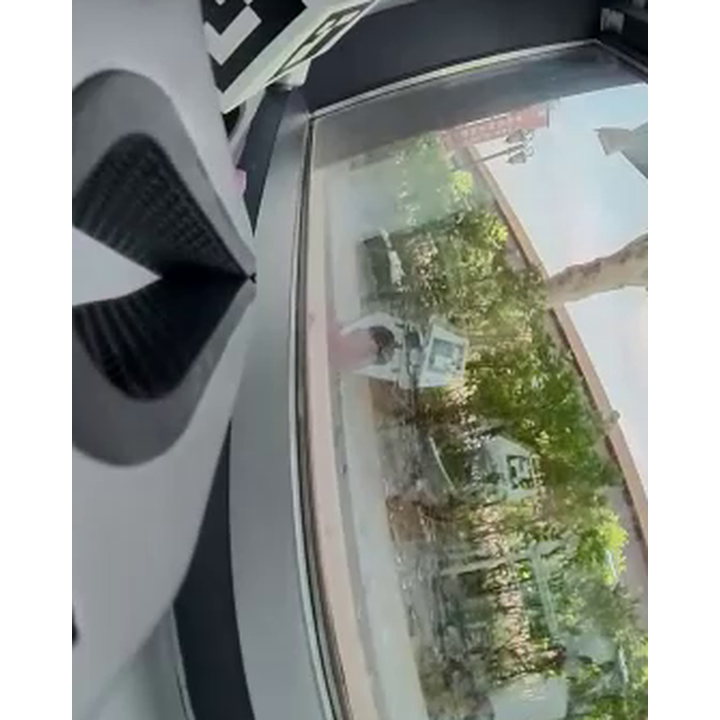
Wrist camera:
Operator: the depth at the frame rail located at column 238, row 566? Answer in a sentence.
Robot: In this image, the depth of the frame rail located at column 238, row 566 is roughly 17.0 centimeters.
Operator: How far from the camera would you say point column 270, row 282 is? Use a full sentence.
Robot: The distance from the camera to point column 270, row 282 comes out to 27.3 centimeters.
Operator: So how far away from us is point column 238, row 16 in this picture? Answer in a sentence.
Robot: From the lens, point column 238, row 16 is about 7.7 centimeters away.
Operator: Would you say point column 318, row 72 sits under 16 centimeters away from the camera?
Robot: no
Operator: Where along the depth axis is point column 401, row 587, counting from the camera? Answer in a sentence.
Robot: The distance from the camera to point column 401, row 587 is 21.1 centimeters.
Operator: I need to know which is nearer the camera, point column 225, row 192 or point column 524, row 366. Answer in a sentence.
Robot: Between point column 524, row 366 and point column 225, row 192, the nearer to the camera turns out to be point column 225, row 192.
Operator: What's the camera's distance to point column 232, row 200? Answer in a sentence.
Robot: Measured from the camera, point column 232, row 200 is 9.0 centimeters away.
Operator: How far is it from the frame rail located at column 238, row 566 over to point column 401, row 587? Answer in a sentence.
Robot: A string stretched from the frame rail located at column 238, row 566 to point column 401, row 587 would measure 10.9 centimeters.
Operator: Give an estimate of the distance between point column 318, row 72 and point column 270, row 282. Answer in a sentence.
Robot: Taking depth into account, point column 318, row 72 and point column 270, row 282 are 41.0 centimeters apart.
